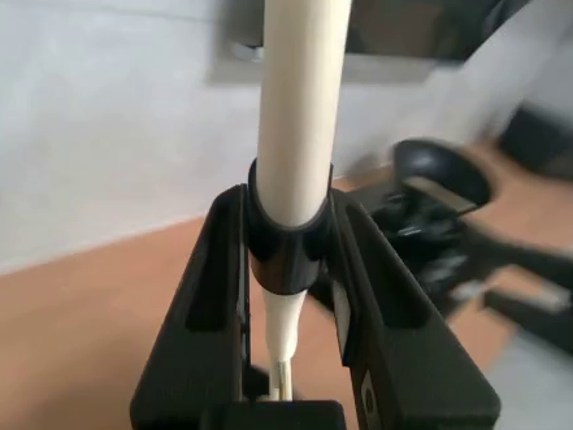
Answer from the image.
For this image, is the point at 237,121 less than 17 inches away from the camera? Format: JSON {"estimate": false}
Say the depth of the point at 430,98. Measure in inches. Roughly is fine. Format: JSON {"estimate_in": 51}
Please estimate how far the point at 69,200 lies from the point at 456,99. Measure in inches. Roughly is fine. Format: JSON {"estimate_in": 49}
Which sits closer to the camera, the point at 456,99 or the point at 182,244, in this frame? Format: JSON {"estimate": "point at 182,244"}
Distance, the point at 474,101 to the point at 182,244, in inches? Roughly is fine. Format: JSON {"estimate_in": 49}
When you look at this picture and think about how far things are from the camera, which would you say is nearer, the point at 69,200 or the point at 474,101? Format: JSON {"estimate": "point at 69,200"}
How far apart, point to point, are the point at 237,121 and the point at 430,98, in inches? Roughly is fine. Format: JSON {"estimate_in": 28}
